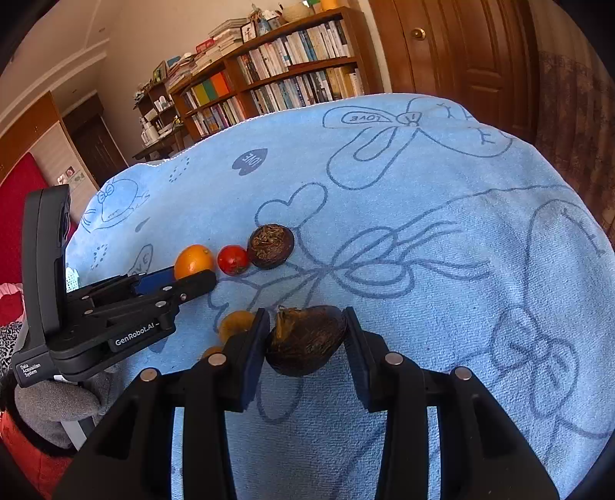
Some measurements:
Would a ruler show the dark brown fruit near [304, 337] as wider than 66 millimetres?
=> Nope
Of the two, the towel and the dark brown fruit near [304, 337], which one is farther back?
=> My answer is the towel.
